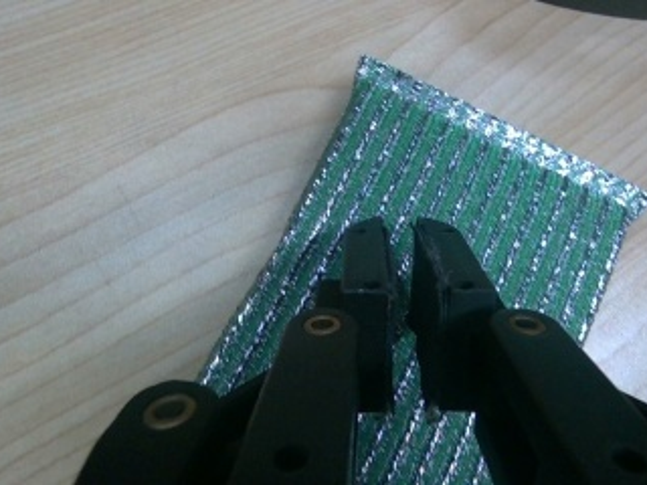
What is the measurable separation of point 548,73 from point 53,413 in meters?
0.181

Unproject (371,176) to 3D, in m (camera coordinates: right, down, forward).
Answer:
(0.012, -0.017, 0.110)

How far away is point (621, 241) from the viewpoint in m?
0.118

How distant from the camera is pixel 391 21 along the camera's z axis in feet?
0.486

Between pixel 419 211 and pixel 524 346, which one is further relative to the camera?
pixel 419 211

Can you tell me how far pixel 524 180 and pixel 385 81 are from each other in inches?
1.93

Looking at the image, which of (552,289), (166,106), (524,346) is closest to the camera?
(524,346)

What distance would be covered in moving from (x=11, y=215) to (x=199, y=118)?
0.199 ft

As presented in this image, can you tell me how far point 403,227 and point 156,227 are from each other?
0.073 metres

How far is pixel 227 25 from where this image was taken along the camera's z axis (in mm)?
148

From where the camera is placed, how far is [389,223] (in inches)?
4.22

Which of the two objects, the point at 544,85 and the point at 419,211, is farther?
the point at 544,85

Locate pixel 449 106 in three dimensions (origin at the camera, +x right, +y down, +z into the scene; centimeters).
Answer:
(3.4, -3.7, 11.6)

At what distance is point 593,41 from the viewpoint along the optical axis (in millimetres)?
146

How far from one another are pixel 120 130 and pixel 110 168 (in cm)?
1.3

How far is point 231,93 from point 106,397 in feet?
0.314

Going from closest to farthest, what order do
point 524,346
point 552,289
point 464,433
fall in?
point 524,346, point 464,433, point 552,289

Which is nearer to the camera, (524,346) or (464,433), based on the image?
(524,346)

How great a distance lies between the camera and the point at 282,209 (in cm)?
13.3

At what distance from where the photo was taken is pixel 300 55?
0.145 m

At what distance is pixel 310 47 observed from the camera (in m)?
0.146

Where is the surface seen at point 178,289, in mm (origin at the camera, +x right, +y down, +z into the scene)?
(-41, 13, 128)

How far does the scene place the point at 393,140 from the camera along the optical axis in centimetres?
11.3
